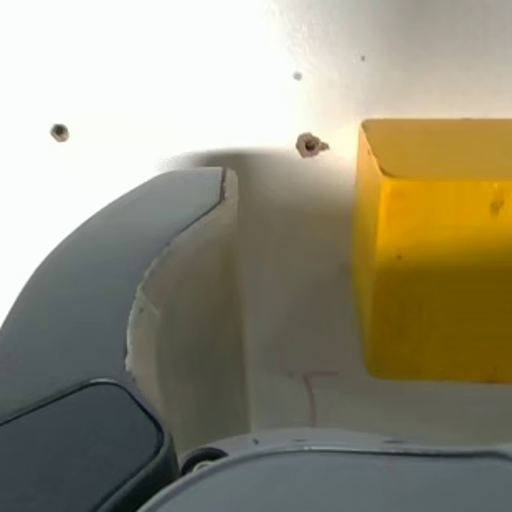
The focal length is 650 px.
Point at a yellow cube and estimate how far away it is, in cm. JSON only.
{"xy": [489, 251], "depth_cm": 11.2}
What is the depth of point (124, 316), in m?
0.09
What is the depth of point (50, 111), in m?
0.15
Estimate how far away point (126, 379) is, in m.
0.08
